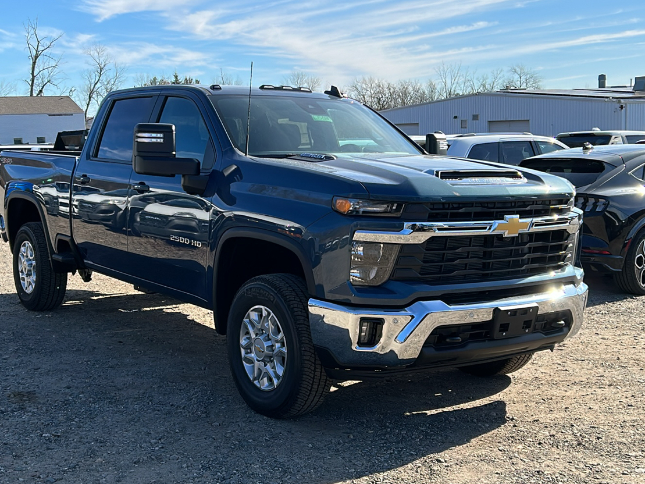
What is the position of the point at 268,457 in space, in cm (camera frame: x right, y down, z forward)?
(-28, 113, 426)

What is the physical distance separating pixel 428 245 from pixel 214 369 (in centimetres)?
230

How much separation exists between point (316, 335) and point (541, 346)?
1349 mm

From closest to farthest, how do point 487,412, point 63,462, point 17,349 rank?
point 63,462, point 487,412, point 17,349

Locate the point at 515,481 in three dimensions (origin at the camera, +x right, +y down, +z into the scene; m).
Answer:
(0.93, 1.16, 3.95)

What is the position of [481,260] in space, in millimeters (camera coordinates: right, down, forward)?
(880, 101, 4498)

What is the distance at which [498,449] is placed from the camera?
438 centimetres

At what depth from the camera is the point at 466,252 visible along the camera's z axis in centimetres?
444

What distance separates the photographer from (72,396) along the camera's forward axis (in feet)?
17.4

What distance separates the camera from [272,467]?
13.5ft

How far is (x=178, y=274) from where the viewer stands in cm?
561

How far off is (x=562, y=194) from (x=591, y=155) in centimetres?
450

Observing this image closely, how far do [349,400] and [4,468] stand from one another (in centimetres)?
214

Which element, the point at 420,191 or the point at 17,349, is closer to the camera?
the point at 420,191

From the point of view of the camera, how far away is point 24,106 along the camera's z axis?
7555cm

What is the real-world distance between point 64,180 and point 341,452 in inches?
156

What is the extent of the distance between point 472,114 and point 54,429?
41.7m

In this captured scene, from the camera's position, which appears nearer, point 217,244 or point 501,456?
point 501,456

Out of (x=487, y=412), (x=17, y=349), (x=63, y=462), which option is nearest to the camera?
(x=63, y=462)

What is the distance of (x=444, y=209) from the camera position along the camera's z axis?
435 cm

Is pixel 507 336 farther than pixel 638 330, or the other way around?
pixel 638 330

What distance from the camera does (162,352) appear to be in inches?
255

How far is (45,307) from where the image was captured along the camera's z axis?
782cm
